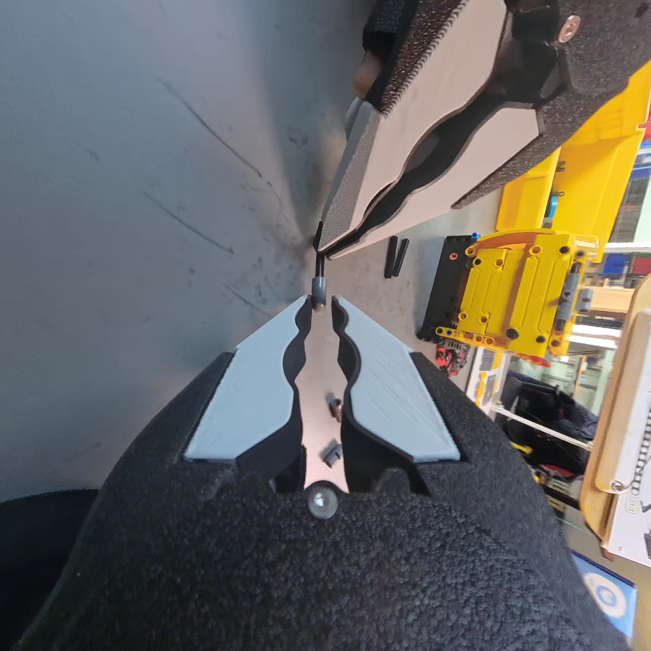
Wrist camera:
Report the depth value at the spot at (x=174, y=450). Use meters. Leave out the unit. 0.064
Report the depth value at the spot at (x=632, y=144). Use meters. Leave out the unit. 0.447
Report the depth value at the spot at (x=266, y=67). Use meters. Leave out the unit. 0.116
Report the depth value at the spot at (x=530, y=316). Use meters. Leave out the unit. 0.197
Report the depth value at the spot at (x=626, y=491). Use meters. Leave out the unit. 0.305
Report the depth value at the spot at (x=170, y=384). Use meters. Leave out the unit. 0.112
